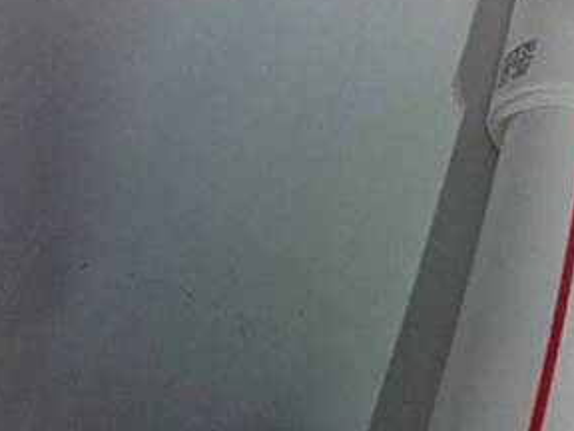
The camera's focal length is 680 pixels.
> camera to the spot at column 96, row 252 distance pls
Use mm. A rough figure will do.
108
> camera to the spot at column 517, row 156 distance pls
Use mm. A rough figure will do.
127
> camera to the spot at column 319, row 356 distance pls
Use mm. A rough figure will do.
119
> camera to the spot at column 347, row 312 distance pls
Use mm. A rough figure will do.
123
> camera to the spot at column 238, row 140 distance pls
Use mm. A rough figure will do.
124
